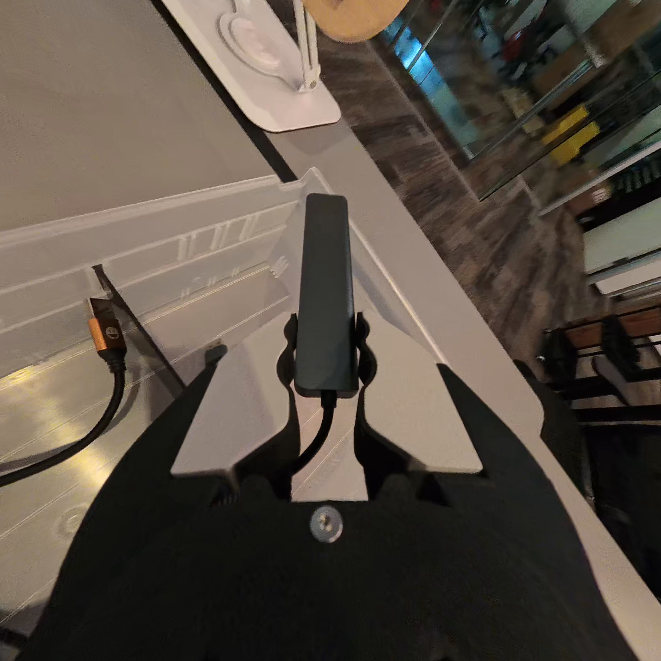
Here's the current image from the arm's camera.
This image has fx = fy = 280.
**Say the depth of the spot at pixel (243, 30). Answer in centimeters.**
33.6 cm

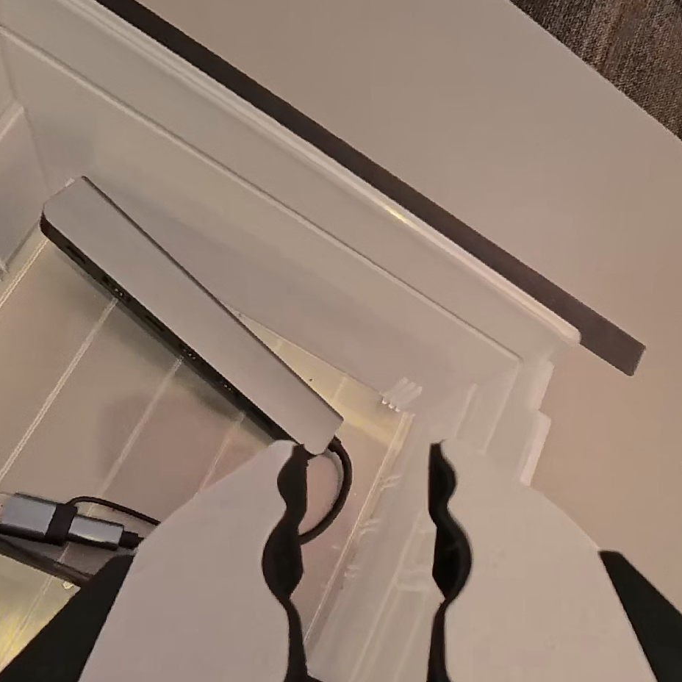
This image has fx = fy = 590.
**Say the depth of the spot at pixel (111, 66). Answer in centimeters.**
21.0 cm

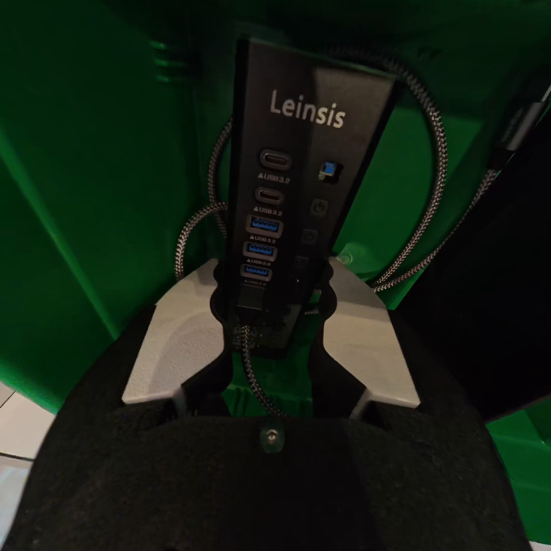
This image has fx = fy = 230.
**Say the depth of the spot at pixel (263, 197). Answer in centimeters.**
9.3 cm

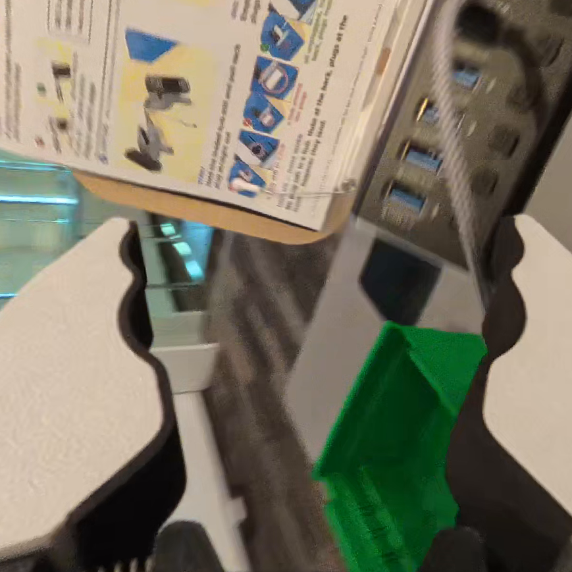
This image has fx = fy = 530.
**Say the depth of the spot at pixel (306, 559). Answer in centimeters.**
240.3 cm

